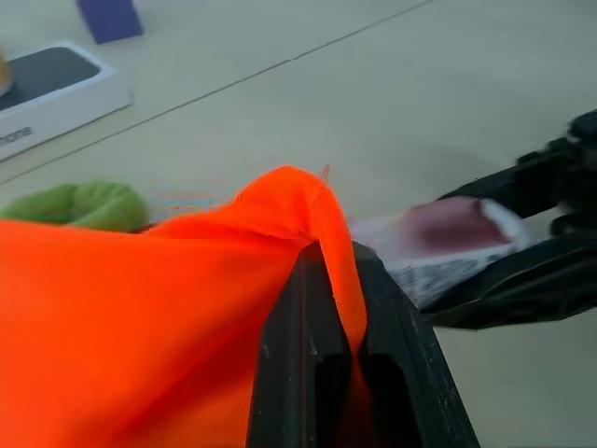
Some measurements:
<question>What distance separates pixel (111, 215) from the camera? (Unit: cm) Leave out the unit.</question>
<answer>19.3</answer>
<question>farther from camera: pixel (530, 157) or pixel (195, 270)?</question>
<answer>pixel (530, 157)</answer>
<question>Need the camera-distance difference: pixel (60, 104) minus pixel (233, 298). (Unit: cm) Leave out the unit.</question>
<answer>16.5</answer>
